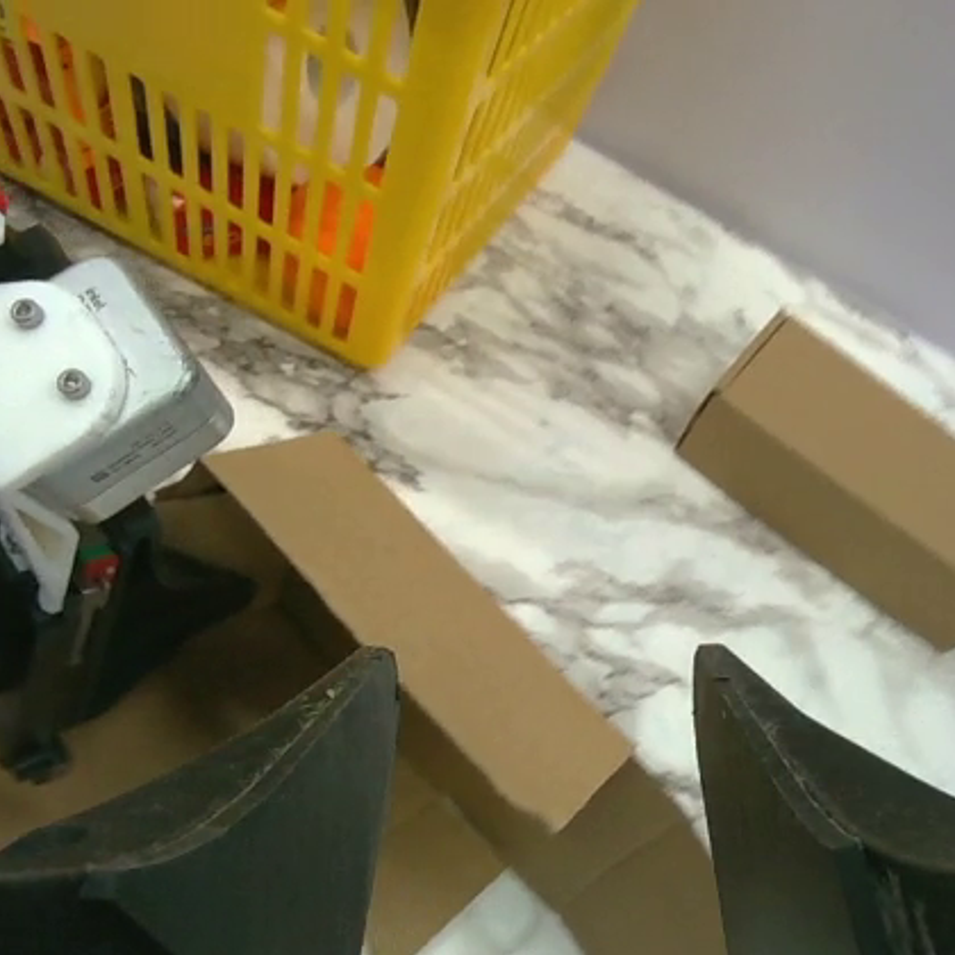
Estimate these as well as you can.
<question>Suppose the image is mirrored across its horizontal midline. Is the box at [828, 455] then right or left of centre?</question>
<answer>right</answer>
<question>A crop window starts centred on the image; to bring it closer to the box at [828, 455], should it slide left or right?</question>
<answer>right</answer>
